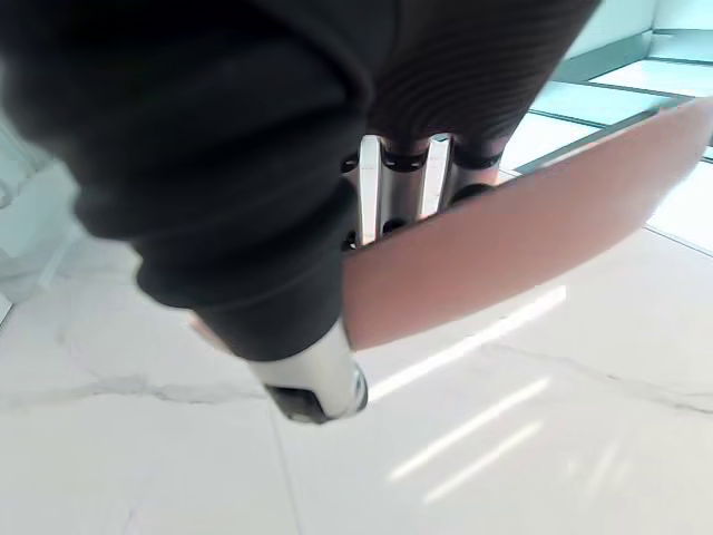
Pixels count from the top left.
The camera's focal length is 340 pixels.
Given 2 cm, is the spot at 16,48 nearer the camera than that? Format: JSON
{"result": false}
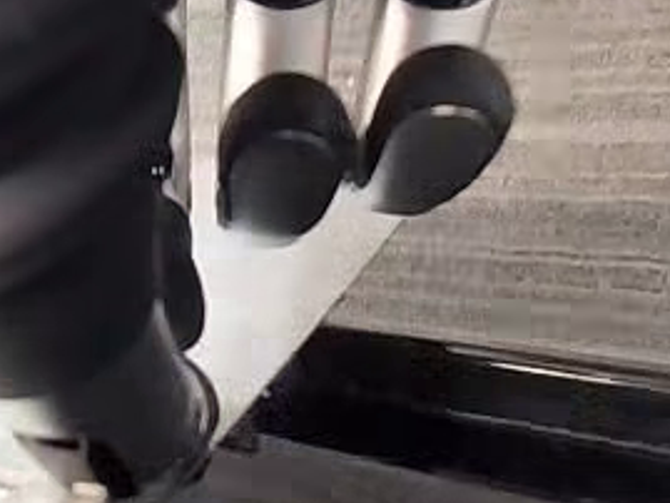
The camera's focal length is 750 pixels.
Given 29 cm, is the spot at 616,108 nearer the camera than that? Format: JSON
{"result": false}
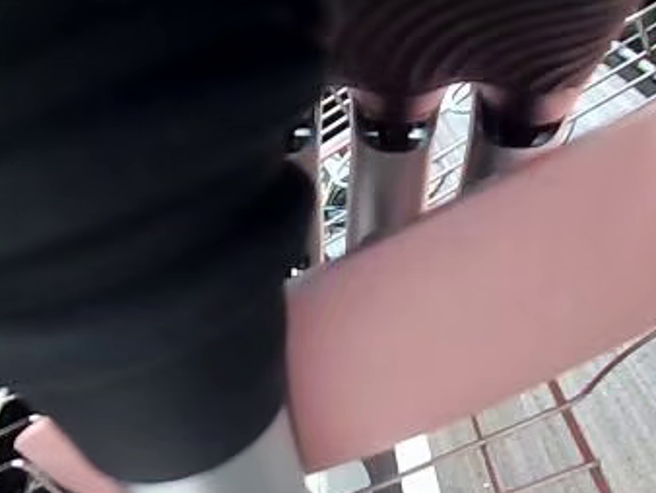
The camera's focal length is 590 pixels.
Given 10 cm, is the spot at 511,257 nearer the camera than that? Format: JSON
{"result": true}
